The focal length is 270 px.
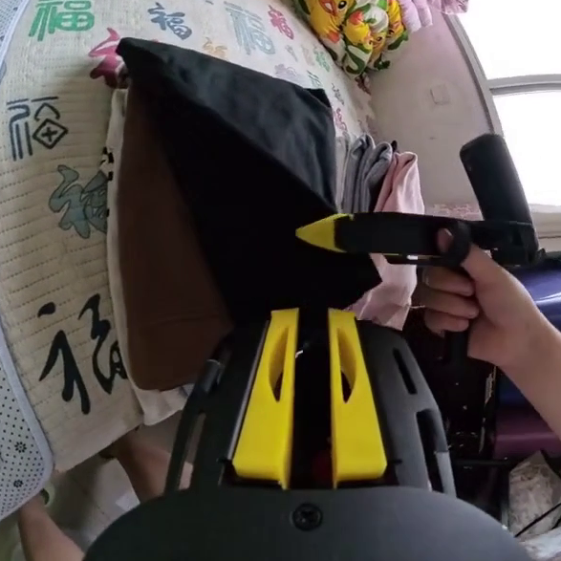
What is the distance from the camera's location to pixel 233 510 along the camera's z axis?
44mm

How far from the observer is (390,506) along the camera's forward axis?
0.040 meters

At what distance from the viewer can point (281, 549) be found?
0.036 meters

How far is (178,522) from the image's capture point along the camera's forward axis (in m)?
0.041

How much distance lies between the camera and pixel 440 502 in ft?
0.126

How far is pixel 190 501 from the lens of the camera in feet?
0.150

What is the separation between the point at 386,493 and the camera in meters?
0.043

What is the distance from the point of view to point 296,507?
0.044 meters

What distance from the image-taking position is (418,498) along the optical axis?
4.0 centimetres
